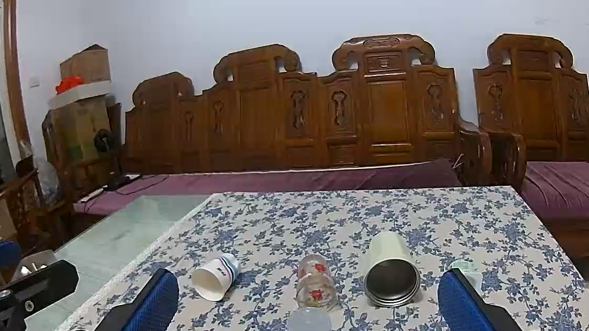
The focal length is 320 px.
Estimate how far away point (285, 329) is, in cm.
46.6
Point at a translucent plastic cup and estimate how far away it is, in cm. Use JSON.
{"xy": [308, 325], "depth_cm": 36.8}
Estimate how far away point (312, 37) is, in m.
1.58
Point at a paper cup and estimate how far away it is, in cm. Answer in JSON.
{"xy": [212, 278], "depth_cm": 53.4}
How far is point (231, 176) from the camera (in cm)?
168.0
